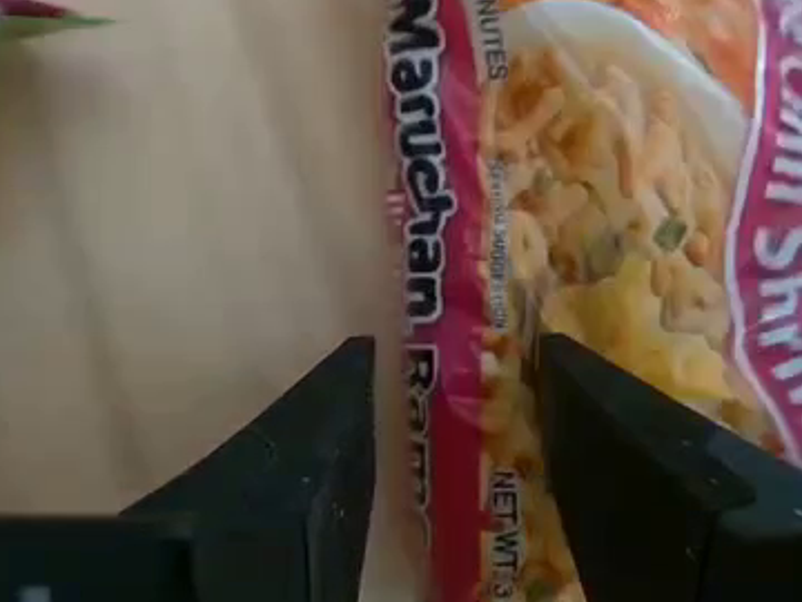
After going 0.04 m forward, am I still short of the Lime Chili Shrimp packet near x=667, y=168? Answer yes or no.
No

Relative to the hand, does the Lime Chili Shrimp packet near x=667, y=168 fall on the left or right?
right

